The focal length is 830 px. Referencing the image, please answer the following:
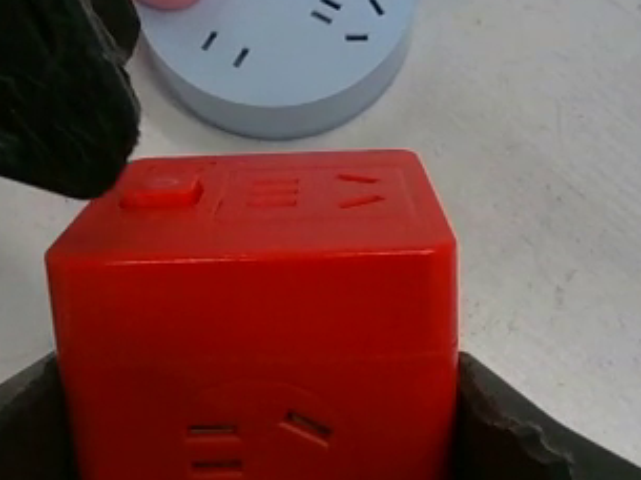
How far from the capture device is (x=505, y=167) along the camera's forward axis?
11.96 inches

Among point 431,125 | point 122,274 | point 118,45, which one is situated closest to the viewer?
point 122,274

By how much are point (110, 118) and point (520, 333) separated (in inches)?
8.69

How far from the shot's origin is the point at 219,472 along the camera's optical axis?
123 millimetres

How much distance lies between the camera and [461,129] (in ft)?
1.008

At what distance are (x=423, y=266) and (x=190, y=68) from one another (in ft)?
0.623

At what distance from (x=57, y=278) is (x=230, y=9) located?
19.4 cm

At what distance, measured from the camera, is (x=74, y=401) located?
119mm

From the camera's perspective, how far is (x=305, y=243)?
0.114 meters

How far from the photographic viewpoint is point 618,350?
0.287 m

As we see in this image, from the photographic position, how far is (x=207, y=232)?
0.120m

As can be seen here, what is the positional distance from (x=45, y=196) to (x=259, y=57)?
94mm

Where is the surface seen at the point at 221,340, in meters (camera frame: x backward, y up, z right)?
(-0.115, -0.014, -0.014)

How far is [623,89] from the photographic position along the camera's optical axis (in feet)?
1.021

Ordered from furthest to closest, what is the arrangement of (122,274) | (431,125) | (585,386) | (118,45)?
(431,125) → (585,386) → (118,45) → (122,274)

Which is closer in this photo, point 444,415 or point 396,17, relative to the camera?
point 444,415

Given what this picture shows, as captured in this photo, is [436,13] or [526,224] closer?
[526,224]

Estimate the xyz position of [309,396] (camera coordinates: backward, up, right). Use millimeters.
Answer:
(-118, -23, -2)

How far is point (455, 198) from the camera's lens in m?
0.301

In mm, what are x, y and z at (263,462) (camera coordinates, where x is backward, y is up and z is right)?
(-122, -33, -9)

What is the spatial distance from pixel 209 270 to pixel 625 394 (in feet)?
0.707

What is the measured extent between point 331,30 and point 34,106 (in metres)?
0.205

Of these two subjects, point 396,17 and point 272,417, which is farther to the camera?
point 396,17
